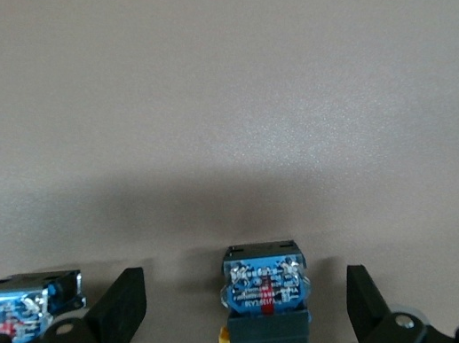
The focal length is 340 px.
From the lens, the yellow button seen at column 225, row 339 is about fourteen centimetres away.
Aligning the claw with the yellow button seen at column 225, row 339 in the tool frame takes one centimetre left and two centimetres down.
